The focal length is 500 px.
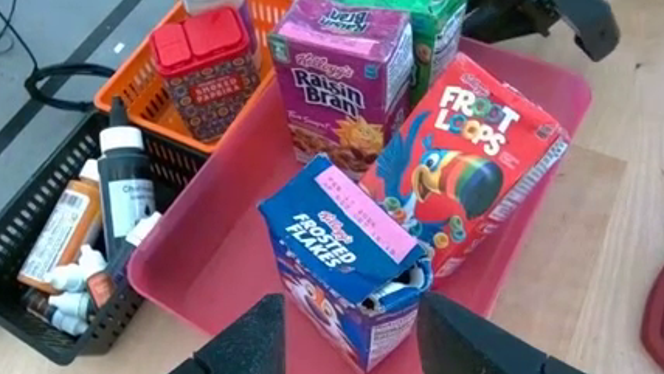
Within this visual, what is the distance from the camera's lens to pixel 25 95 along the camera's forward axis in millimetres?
1601

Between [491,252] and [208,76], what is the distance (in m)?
0.22

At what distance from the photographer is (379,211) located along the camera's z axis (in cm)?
22.2

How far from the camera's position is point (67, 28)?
69.46 inches

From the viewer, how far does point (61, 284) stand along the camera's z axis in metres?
0.30

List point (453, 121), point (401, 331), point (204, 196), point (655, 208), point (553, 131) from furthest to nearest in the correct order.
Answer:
point (655, 208), point (204, 196), point (453, 121), point (553, 131), point (401, 331)

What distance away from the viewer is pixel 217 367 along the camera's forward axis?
69mm

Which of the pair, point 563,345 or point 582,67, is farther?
point 582,67

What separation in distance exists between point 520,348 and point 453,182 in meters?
0.21

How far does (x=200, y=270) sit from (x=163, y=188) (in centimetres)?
7.8

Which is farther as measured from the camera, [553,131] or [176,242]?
[176,242]

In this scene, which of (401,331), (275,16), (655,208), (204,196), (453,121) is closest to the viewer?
(401,331)

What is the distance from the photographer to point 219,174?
0.32 m

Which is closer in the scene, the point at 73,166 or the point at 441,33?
the point at 441,33

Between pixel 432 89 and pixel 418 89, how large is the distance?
0.093 ft

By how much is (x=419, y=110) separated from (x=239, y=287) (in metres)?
0.16

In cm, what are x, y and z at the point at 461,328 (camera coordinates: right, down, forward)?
(2.2, 2.4, 8.6)

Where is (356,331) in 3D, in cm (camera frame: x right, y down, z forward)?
(1.1, 6.7, 23.1)

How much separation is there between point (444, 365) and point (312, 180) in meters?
0.15

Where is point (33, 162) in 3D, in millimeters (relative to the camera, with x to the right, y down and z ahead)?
(-889, -74, 1444)

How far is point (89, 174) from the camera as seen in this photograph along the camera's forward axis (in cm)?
34.4

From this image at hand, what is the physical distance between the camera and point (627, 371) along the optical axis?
0.961 feet

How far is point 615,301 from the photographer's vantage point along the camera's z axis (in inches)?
12.40
